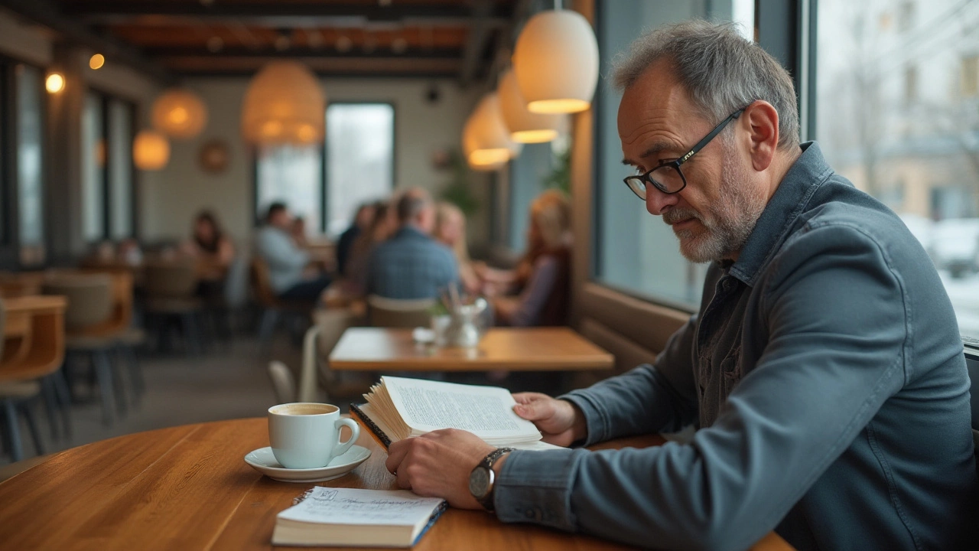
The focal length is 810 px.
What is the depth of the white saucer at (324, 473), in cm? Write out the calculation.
Endpoints: (243, 458), (370, 456)
Physical span ≈ 18.1 cm
Span in the image = √((370 − 243)² + (458 − 456)²) = 127 px
Depth = focal length × physical span ÷ span in the image = 810 × 18.1 ÷ 127 = 115.4 cm
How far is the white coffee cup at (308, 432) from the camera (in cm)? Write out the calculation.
Endpoints: (268, 433), (360, 433)
Physical span ≈ 13.0 cm
Span in the image = 360 − 268 = 92 px
Depth = focal length × physical span ÷ span in the image = 810 × 13.0 ÷ 92 = 114.5 cm
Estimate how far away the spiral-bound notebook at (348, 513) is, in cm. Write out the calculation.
Endpoints: (276, 515), (437, 519)
Physical span ≈ 18.5 cm
Span in the image = √((437 − 276)² + (519 − 515)²) = 161 px
Depth = focal length × physical span ÷ span in the image = 810 × 18.5 ÷ 161 = 93.1 cm
